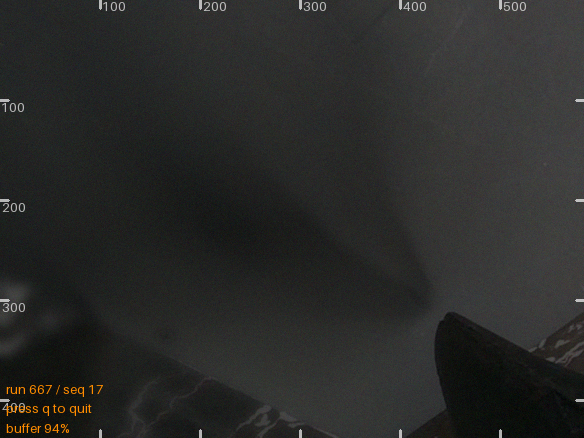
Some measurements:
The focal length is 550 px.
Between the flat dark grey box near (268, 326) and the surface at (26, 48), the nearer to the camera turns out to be the surface at (26, 48).
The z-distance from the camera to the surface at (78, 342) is 12.0 cm.
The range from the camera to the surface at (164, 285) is 18.8 cm.
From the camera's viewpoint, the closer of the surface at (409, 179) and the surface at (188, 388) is the surface at (409, 179).
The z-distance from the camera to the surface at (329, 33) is 15.2 cm.
